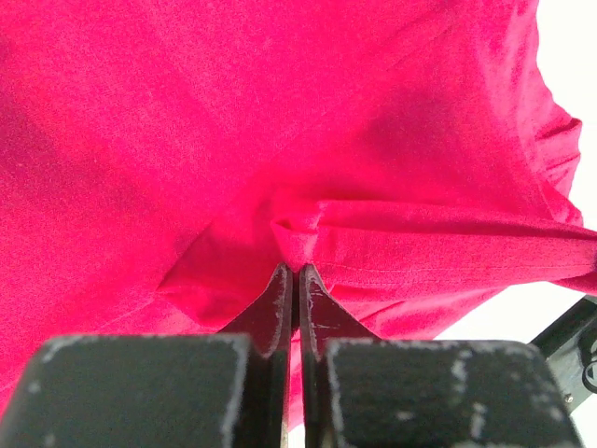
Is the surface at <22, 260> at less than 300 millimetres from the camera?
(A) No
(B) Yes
(B) Yes
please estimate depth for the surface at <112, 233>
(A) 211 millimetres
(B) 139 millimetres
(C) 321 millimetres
(B) 139 millimetres
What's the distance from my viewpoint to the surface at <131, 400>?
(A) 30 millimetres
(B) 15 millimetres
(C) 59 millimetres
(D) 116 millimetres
(A) 30 millimetres
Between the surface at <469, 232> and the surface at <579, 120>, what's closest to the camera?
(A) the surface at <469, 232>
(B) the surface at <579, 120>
(A) the surface at <469, 232>
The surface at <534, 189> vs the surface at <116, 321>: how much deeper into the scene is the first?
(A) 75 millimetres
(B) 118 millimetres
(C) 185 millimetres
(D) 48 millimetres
(D) 48 millimetres
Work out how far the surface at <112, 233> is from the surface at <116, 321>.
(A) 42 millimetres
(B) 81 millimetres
(A) 42 millimetres
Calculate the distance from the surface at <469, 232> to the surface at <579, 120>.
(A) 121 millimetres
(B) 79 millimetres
(A) 121 millimetres
